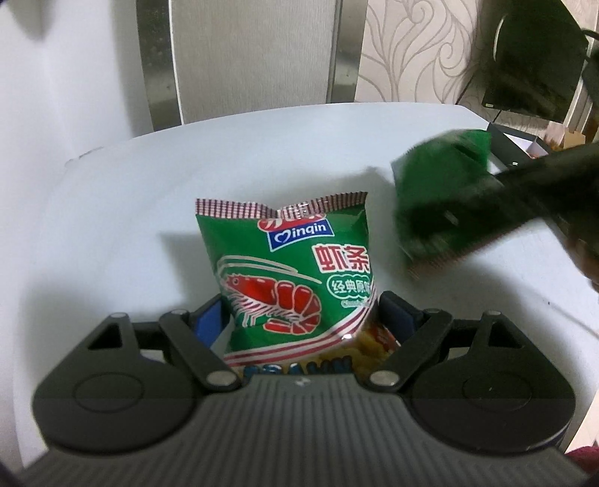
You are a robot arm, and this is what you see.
**Camera distance of the white table at x=112, y=210?**
It's 22.1 cm away.

**Camera distance of the spot at pixel x=79, y=339?**
It's 13.3 cm away.

**Camera distance of the spot at pixel x=319, y=242?**
It's 11.9 cm away.

**Camera distance of the spot at pixel x=215, y=113?**
It's 42.9 cm away.

